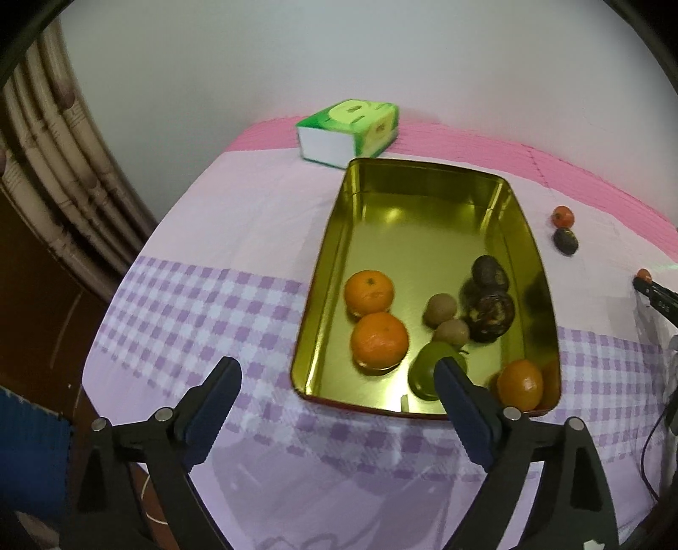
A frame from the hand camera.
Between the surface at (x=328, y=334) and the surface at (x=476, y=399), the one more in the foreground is the surface at (x=476, y=399).
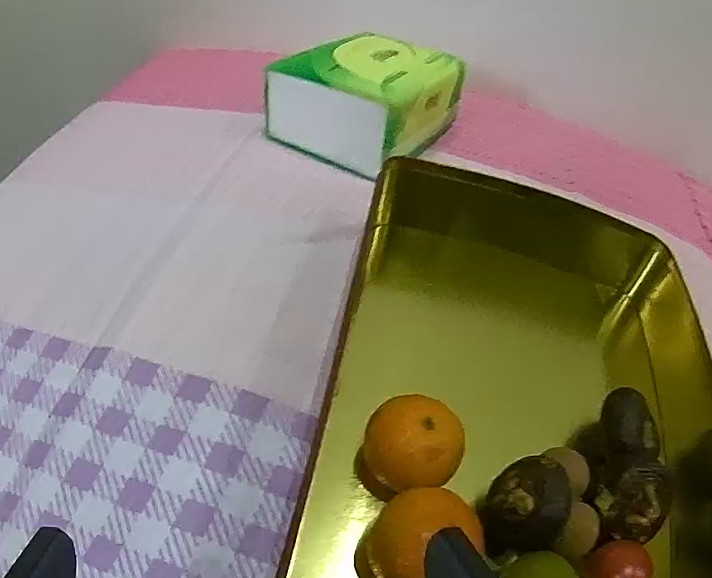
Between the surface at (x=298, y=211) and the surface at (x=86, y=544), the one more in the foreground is the surface at (x=86, y=544).
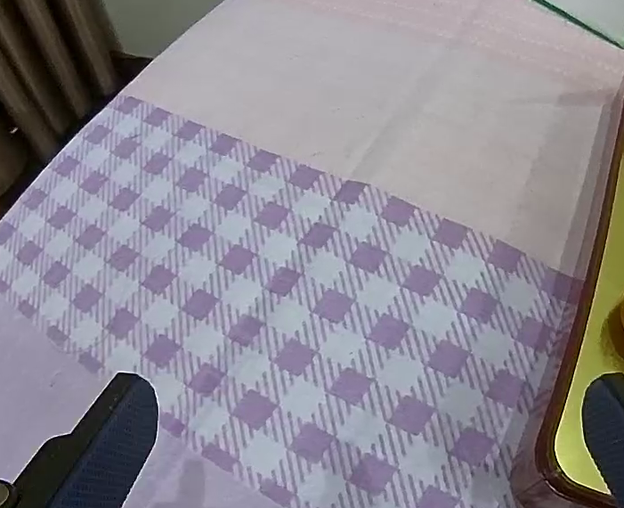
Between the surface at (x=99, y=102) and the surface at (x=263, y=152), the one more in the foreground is the surface at (x=263, y=152).
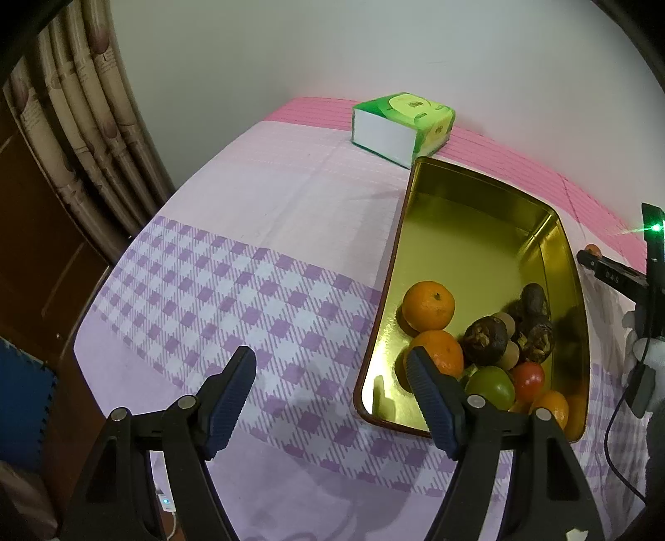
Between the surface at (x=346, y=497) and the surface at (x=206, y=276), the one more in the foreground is the surface at (x=346, y=497).
